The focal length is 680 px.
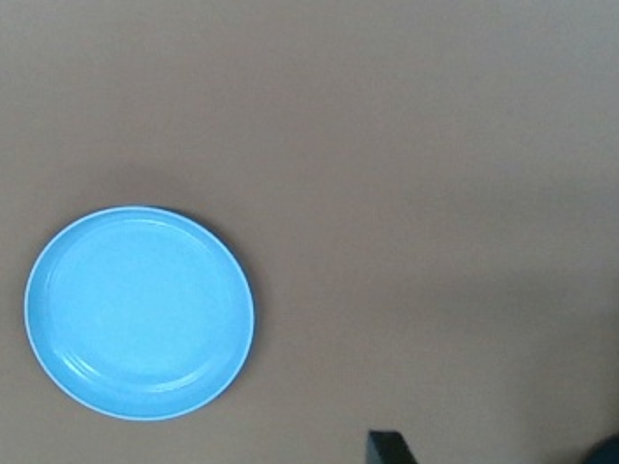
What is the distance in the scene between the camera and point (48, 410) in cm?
62.4

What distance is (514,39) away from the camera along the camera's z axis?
0.556 metres

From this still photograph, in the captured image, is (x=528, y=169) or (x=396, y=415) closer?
(x=528, y=169)

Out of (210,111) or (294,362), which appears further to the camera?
(294,362)

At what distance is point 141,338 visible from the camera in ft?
1.970

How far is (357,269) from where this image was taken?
60.3 cm

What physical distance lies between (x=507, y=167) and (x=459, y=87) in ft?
0.260

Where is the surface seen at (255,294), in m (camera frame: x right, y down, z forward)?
(-0.048, 0.055, 0.603)

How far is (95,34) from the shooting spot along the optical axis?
53.1 centimetres

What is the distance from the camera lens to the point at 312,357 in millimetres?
624

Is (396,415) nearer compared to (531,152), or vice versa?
(531,152)

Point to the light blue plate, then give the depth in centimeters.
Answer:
(139,315), 59.5 centimeters

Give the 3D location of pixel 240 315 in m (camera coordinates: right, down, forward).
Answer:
(-0.061, 0.072, 0.593)

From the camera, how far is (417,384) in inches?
25.07

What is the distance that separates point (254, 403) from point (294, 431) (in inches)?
1.85

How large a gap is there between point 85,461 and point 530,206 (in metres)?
0.468

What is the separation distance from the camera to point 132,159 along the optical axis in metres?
0.562
